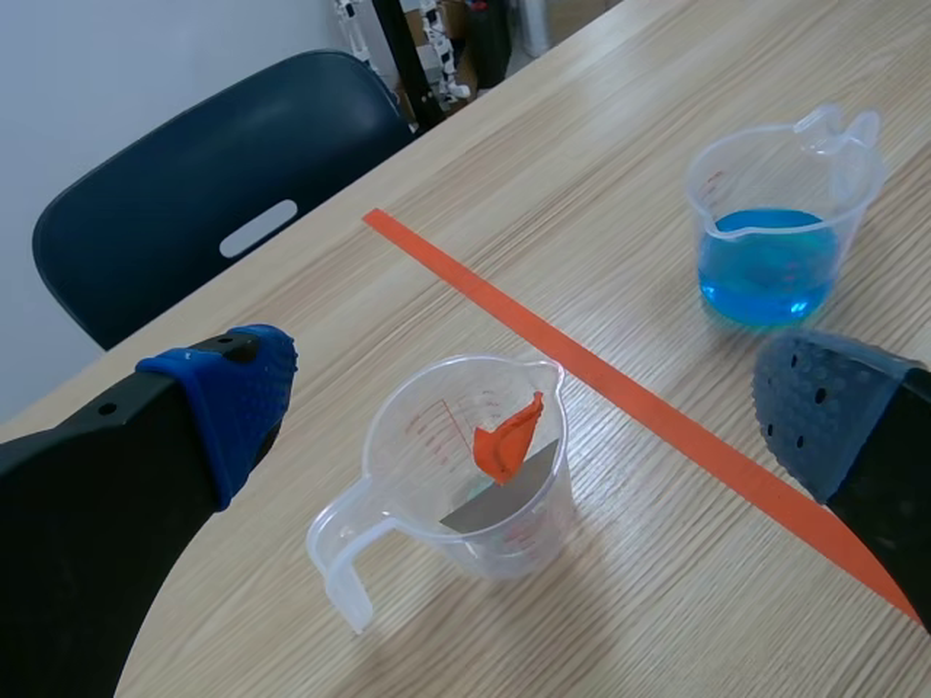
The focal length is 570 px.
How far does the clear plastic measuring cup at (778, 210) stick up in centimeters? 8.6 cm
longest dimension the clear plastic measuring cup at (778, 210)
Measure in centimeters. 11.2 cm
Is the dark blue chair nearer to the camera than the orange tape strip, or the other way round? The orange tape strip
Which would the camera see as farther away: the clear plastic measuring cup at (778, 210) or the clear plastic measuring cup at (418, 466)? The clear plastic measuring cup at (778, 210)
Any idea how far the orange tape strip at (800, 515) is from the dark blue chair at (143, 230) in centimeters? 66.6 cm
